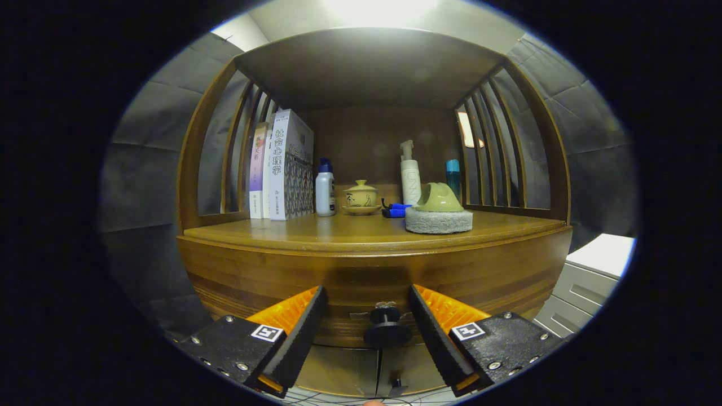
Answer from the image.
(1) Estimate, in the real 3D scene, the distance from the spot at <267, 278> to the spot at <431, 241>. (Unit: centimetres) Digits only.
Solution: 15.5
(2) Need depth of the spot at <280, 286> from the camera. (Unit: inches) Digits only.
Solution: 5.7
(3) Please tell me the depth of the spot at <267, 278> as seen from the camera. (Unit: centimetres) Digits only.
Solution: 14.4
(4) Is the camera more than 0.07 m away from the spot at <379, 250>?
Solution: yes
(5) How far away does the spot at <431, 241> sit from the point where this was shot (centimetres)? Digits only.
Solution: 15.1
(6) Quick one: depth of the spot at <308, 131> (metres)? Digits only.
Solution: 0.413
